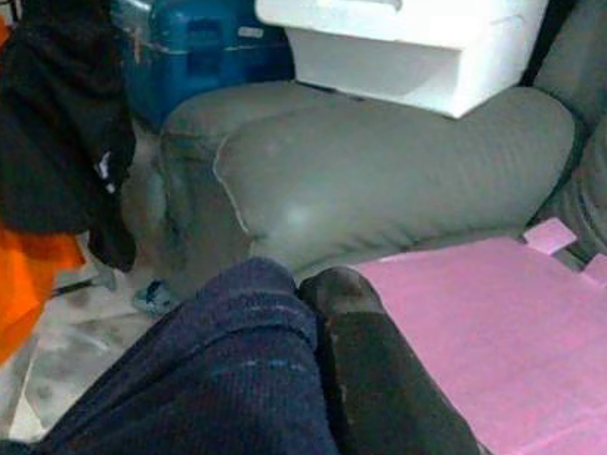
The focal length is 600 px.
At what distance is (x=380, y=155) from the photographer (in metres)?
0.831

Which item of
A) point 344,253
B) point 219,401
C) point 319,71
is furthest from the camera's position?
point 319,71

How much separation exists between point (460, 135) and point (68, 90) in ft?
1.801

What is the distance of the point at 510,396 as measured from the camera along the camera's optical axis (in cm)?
63.3

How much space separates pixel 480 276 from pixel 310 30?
0.426m

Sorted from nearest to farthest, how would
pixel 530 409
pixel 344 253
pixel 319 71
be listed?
pixel 530 409, pixel 344 253, pixel 319 71

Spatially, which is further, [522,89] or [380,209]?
[522,89]

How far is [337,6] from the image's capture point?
2.871 ft

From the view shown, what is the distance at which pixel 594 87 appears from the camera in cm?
98.6

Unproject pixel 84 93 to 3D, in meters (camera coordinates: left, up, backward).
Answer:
(0.299, 0.182, -0.810)

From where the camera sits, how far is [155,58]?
3.272 feet

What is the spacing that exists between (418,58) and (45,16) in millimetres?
507

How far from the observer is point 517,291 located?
794mm

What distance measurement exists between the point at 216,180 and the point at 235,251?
0.349 feet

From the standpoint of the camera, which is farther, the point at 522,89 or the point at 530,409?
the point at 522,89

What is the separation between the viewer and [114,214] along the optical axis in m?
0.879

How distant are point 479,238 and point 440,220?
0.246 feet

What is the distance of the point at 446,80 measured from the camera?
0.876 m

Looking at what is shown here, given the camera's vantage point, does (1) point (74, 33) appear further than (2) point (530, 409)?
Yes

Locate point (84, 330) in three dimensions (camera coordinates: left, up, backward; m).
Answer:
(0.475, -0.223, -1.256)

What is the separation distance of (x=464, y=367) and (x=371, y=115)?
15.47 inches

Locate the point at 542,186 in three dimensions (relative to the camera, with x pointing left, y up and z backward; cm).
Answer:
(-35.9, 5.9, -96.1)

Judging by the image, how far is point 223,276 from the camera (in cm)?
8.8
